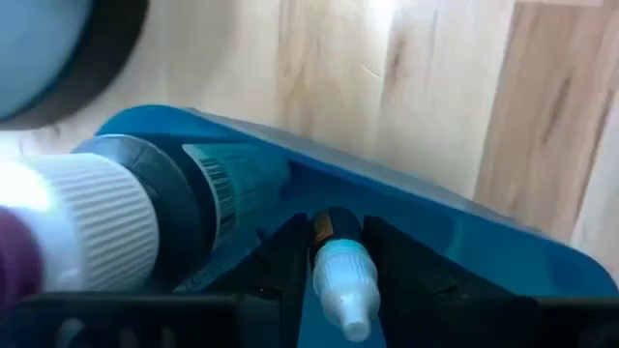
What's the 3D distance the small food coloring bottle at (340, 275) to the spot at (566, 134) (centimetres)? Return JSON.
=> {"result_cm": 10.3}
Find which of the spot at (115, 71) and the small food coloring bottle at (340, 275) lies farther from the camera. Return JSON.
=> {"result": "spot at (115, 71)"}
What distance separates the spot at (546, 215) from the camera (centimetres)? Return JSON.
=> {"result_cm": 12.1}
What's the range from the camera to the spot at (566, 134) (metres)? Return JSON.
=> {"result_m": 0.113}
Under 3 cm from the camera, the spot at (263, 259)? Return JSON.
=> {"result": false}
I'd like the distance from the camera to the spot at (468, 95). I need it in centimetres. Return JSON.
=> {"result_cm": 11.2}
